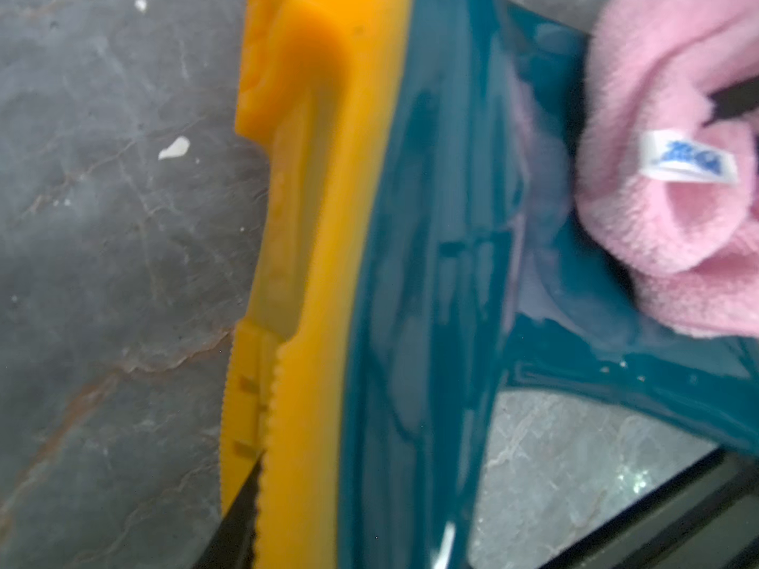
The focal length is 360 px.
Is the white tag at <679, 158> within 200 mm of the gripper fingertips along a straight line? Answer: yes
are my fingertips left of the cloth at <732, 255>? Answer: yes
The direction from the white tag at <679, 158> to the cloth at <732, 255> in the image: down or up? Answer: down
